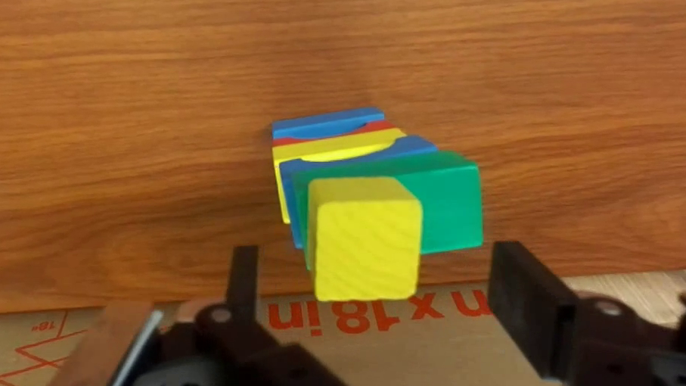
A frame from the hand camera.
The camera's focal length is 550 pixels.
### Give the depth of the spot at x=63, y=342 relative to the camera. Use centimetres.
32.9 cm

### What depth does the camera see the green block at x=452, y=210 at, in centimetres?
18.7 cm

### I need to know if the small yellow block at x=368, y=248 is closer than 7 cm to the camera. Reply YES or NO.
NO

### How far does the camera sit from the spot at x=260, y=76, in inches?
12.2 in

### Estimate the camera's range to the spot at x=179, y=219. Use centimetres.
32.8 cm

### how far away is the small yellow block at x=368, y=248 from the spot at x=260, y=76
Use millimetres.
178 mm

